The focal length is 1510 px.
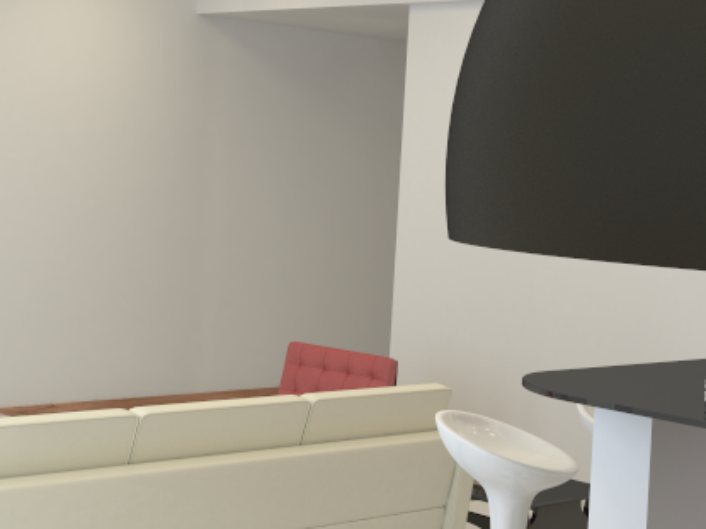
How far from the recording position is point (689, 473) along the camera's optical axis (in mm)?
4474

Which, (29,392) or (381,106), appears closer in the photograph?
(29,392)

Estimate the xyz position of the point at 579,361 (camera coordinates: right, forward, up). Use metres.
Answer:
(1.20, 8.29, -0.51)

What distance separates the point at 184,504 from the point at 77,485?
1.55 ft

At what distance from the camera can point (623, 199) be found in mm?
1266

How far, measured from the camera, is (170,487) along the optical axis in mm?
5028

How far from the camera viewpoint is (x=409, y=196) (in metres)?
9.13

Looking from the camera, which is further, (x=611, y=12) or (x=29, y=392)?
(x=29, y=392)

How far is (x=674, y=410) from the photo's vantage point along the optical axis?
385 cm

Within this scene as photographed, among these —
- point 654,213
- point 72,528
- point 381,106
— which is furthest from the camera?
point 381,106

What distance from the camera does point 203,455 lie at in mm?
5235

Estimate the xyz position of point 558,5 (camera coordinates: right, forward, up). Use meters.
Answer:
(0.18, 1.33, 0.23)

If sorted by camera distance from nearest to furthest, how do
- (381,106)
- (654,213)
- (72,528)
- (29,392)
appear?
(654,213) → (72,528) → (29,392) → (381,106)

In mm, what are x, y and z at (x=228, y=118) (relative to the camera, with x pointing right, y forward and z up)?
(-887, 10686, 1044)

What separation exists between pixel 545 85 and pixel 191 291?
9.37 m

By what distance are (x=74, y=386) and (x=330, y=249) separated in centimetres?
249

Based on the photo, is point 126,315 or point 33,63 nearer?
point 33,63

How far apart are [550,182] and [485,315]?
7.45m

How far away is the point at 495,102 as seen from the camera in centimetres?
138

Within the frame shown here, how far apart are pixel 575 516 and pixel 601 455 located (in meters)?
2.36

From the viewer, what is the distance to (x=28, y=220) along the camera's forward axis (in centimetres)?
955

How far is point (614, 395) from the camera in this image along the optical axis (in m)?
4.05

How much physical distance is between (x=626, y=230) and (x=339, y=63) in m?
10.3
